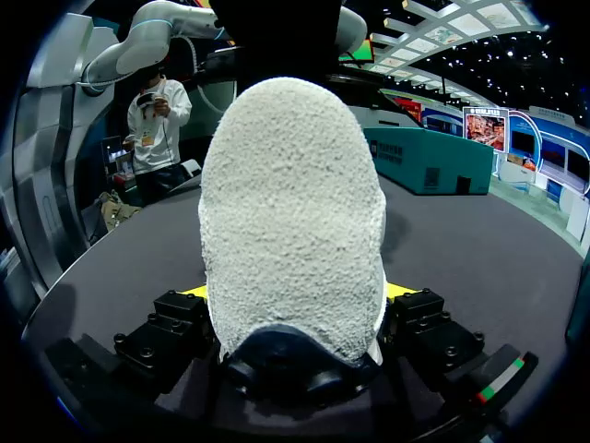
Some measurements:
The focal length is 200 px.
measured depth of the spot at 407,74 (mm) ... 4257
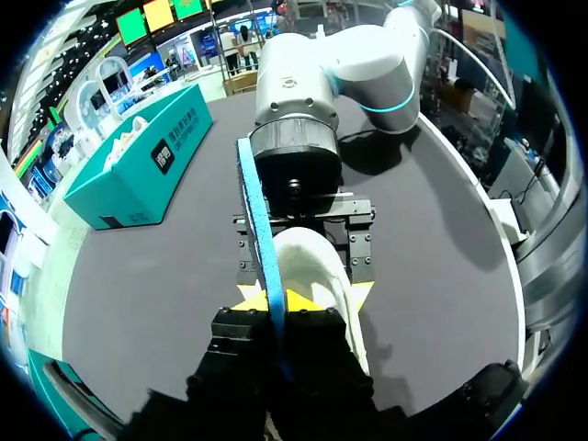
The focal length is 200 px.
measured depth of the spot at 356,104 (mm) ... 465
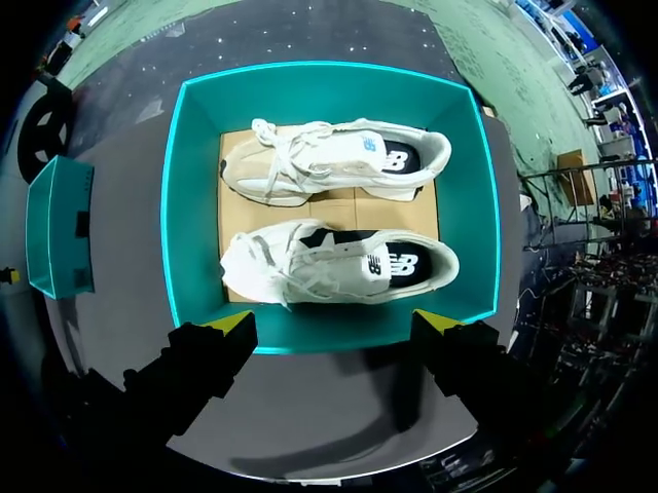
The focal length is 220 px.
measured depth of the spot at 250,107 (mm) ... 243
